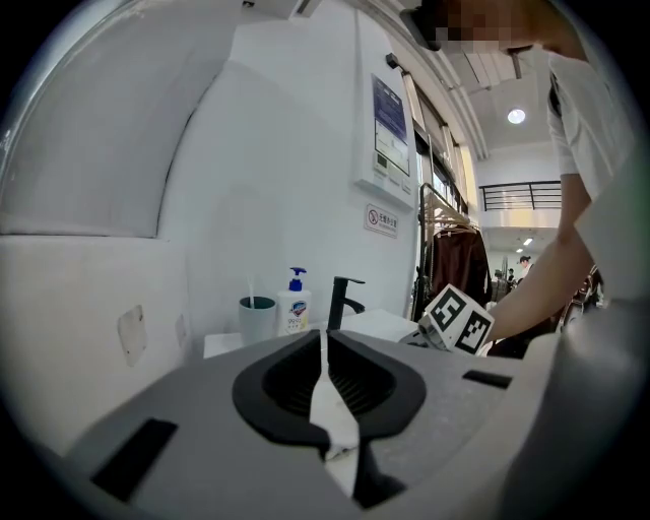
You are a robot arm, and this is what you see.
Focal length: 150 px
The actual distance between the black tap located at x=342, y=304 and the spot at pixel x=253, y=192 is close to 409 mm.
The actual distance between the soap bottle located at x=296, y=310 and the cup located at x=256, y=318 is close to 97 mm.
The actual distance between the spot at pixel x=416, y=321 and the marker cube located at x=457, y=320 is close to 761 mm.
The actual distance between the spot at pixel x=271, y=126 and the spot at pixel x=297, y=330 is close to 608 mm.
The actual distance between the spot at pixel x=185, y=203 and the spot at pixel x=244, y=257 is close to 209 mm.
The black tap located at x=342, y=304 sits 432 mm from the camera.
